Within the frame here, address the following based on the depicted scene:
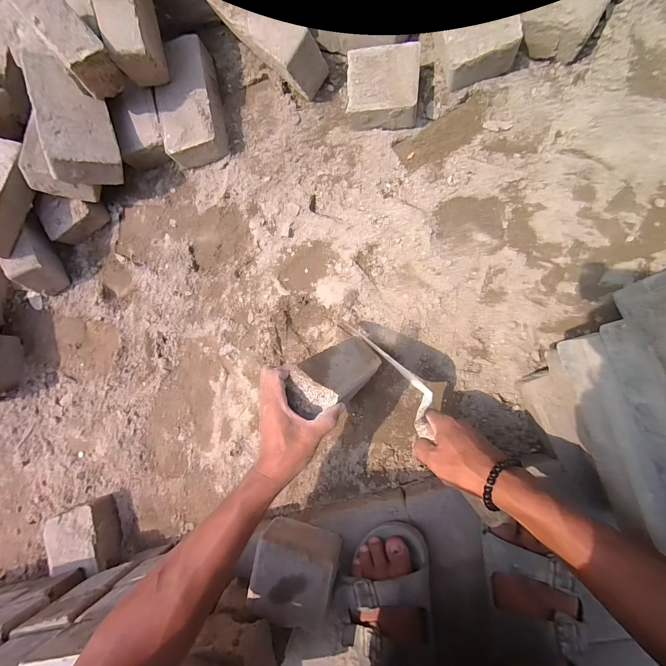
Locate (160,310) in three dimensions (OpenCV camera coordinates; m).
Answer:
(-0.347, -0.045, 0.616)

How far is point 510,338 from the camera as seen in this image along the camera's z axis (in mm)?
467

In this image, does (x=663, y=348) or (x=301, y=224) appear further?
(x=301, y=224)

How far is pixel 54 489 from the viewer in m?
0.61

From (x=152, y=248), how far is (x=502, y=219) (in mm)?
659

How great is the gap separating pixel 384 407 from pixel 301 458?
0.20 meters

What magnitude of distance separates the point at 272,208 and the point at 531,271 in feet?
1.49

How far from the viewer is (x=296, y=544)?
1.318 feet

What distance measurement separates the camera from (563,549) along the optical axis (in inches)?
10.56

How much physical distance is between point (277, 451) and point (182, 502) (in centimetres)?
35.8

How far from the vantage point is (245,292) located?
0.58 meters

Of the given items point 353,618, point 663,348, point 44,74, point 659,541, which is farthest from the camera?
point 44,74

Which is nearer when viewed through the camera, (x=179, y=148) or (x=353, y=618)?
(x=353, y=618)

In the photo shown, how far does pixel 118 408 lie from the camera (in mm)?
615

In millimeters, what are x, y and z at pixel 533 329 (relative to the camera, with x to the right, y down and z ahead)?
(304, -5, 467)

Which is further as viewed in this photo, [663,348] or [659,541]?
[659,541]

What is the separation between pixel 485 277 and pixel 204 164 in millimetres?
571

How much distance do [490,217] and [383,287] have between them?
0.677ft

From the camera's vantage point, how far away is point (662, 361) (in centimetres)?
23.4

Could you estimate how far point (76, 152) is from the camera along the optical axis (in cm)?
50.0

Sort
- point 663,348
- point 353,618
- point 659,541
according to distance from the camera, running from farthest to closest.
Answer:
point 353,618, point 659,541, point 663,348

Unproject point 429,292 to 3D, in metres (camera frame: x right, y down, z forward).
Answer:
(0.161, -0.068, 0.510)

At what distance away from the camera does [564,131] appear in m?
0.48
